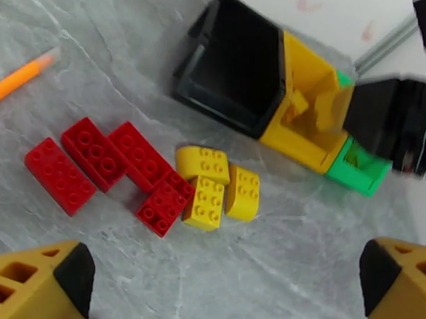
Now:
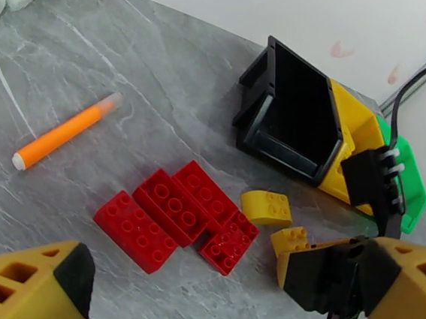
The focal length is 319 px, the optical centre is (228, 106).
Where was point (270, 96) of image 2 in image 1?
[202, 46]
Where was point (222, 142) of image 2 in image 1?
[159, 92]
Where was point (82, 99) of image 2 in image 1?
[25, 55]
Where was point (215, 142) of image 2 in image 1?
[152, 92]
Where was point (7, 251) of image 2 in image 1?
out of view
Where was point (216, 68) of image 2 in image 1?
[165, 21]
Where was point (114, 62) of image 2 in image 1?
[60, 19]
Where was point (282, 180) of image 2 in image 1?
[222, 131]
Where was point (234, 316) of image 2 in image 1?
[154, 265]
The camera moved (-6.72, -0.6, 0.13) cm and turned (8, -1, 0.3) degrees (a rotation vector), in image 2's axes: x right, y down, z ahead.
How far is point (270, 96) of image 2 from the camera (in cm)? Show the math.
Match in image 1: (202, 46)
Lens distortion: small
Without the rotation = (202, 46) rotated by (-8, 1, -0.3) degrees = (208, 91)
Shift in x = 208 - 270 = -62 px
Pixels from centre = 208 - 228 = -20 px
Depth = (focal length * move right - pixels from centre * move ahead) / shift = (319 * (-6.72) - (-20) * 0.13) / (-62) = (-2143.68 - (-2.6)) / (-62) = -2141.08 / (-62) = 34.5 cm
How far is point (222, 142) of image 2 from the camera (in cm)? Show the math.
Match in image 1: (159, 92)
Lens distortion: small
Without the rotation = (159, 92) rotated by (-8, 1, -0.3) degrees = (165, 137)
Shift in x = 165 - 222 = -57 px
Pixels from centre = 165 - 228 = -63 px
Depth = (focal length * move right - pixels from centre * move ahead) / shift = (319 * (-6.72) - (-63) * 0.13) / (-57) = (-2143.68 - (-8.19)) / (-57) = -2135.49 / (-57) = 37.5 cm
